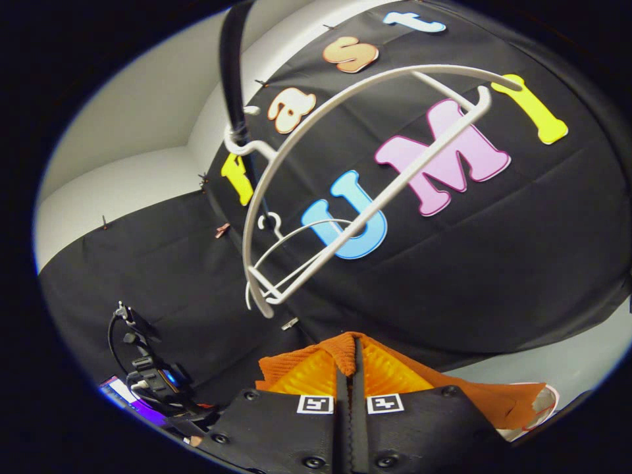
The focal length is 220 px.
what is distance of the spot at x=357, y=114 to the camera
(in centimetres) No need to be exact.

It's 62 cm away.

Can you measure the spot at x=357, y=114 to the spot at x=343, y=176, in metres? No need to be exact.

Around 0.27 m.

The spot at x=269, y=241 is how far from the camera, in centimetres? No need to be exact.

101 cm from the camera.

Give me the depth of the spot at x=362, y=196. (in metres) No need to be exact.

0.71 m.

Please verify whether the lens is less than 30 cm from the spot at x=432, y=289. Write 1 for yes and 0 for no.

0

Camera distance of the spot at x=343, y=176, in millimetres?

Maybe 727 mm.

